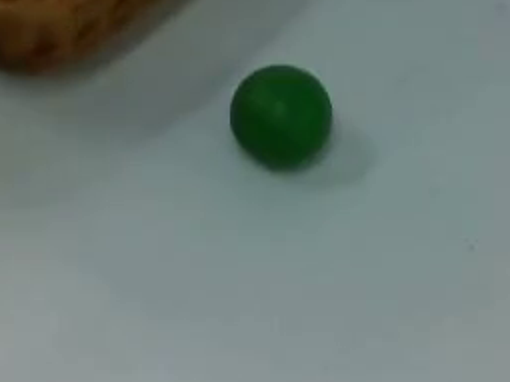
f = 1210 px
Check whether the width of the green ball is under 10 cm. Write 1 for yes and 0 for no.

1

